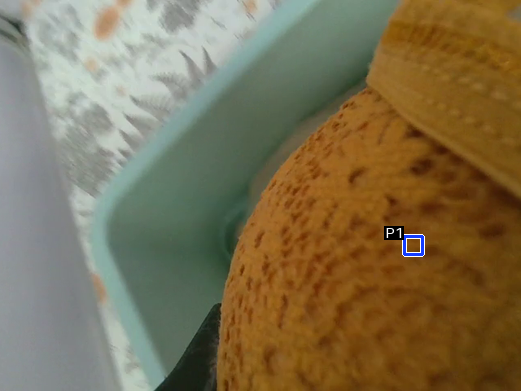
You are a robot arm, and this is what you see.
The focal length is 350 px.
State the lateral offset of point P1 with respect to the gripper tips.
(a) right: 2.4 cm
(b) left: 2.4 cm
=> (a) right: 2.4 cm
